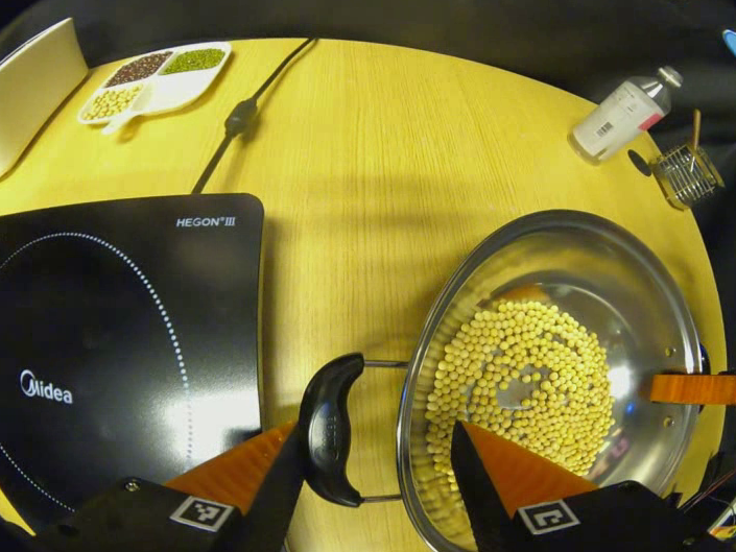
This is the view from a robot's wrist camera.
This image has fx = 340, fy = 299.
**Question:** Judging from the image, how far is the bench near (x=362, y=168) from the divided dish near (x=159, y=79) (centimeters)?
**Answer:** About 23.9 centimeters.

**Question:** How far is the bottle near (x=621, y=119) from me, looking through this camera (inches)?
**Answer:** 9.2 inches.

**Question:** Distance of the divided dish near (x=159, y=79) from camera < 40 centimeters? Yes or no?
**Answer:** Yes.

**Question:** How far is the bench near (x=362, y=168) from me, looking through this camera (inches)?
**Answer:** Close to 9.4 inches.

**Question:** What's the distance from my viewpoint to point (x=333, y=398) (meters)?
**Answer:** Somewhere near 0.121 meters.

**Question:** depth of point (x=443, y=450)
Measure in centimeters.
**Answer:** Roughly 17.4 centimeters from the viewpoint.

